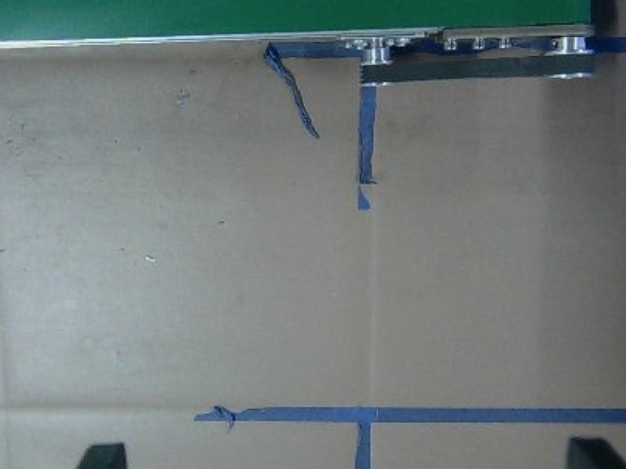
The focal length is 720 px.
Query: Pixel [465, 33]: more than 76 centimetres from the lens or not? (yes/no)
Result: No.
